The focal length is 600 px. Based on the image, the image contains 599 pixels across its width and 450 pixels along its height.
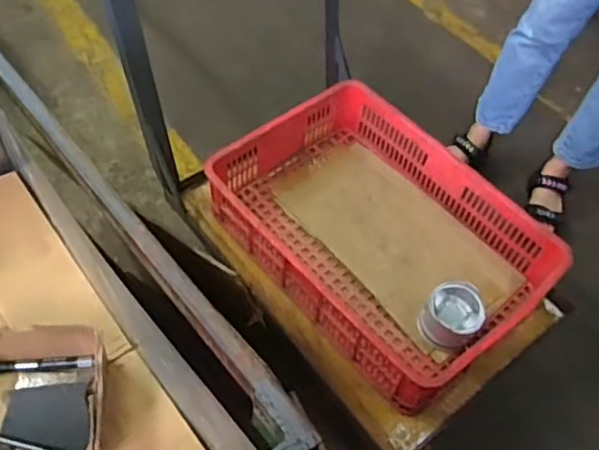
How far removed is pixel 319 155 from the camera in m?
1.411

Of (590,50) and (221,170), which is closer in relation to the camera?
(221,170)

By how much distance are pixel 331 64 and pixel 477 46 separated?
33.92 inches

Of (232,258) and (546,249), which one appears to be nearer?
(546,249)

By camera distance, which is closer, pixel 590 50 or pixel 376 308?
pixel 376 308

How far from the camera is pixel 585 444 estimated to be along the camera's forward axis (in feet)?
4.387

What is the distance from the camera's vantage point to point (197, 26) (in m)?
2.002

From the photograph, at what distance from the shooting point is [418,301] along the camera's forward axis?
1.195m

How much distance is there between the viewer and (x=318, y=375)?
1.088 meters

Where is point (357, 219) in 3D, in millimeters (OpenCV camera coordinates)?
(124, -11, 1295)

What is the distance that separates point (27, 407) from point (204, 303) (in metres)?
0.352

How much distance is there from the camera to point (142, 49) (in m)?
1.075

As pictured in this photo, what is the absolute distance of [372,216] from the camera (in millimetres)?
1296

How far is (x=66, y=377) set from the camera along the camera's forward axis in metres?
0.789

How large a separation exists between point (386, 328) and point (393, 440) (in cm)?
21.0

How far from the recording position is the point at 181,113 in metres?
1.739

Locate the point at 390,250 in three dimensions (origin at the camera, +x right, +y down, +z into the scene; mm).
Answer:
(191, 54, 1259)

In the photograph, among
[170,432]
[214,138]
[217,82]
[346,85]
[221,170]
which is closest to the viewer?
[170,432]

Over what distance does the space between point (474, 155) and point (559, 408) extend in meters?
0.633

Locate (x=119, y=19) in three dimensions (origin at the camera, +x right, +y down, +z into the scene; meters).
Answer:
(-0.303, -0.346, 1.016)

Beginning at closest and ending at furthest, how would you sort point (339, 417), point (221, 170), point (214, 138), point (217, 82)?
point (339, 417) → point (221, 170) → point (214, 138) → point (217, 82)

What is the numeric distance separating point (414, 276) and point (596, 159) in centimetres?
56.3
